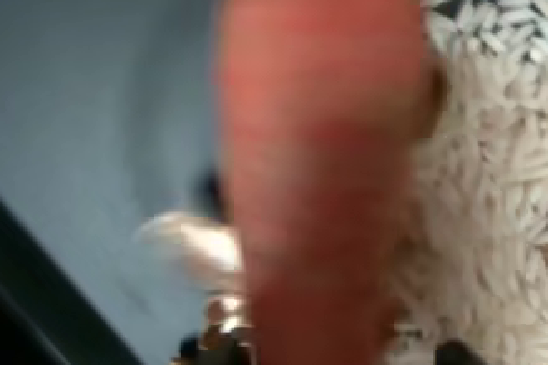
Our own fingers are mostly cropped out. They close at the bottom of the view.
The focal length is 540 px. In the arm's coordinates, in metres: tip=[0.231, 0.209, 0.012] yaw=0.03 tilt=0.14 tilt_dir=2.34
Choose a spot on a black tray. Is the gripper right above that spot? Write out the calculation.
Black tray: at (7, 22)
Going straight down, the gripper lands at: (345, 309)
Offset right in the picture: about -0.063 m
Offset up in the picture: about 0.056 m
Picture right, in the arm's axes = (cos(yaw), sin(yaw)) = (cos(0.03), sin(0.03)) = (1.000, 0.030)
Picture up, in the arm's axes = (-sin(yaw), cos(yaw)) = (-0.030, 1.000)
Move = offset right * picture right + offset up * picture up = -0.063 * (1.000, 0.030) + 0.056 * (-0.030, 1.000) = (-0.065, 0.054) m
Goal = tip + move = (0.231, 0.209) + (-0.065, 0.054) = (0.166, 0.263) m
Distance to move = sqrt((-0.065)^2 + 0.054^2) = 0.085 m
Lined up (within 0.02 m)? 0.085 >= 0.02, so no
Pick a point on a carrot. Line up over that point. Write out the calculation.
Carrot: at (306, 156)
Going straight down, the gripper lands at: (345, 309)
Offset right in the picture: about -0.004 m
Offset up in the picture: about 0.040 m
Picture right, in the arm's axes = (cos(yaw), sin(yaw)) = (cos(0.03), sin(0.03)) = (1.000, 0.030)
Picture up, in the arm's axes = (-sin(yaw), cos(yaw)) = (-0.030, 1.000)
Move = offset right * picture right + offset up * picture up = -0.004 * (1.000, 0.030) + 0.040 * (-0.030, 1.000) = (-0.005, 0.040) m
Goal = tip + move = (0.231, 0.209) + (-0.005, 0.040) = (0.226, 0.249) m
Distance to move = sqrt((-0.005)^2 + 0.040^2) = 0.040 m
Already lined up (within 0.02 m)? 0.040 >= 0.02, so no
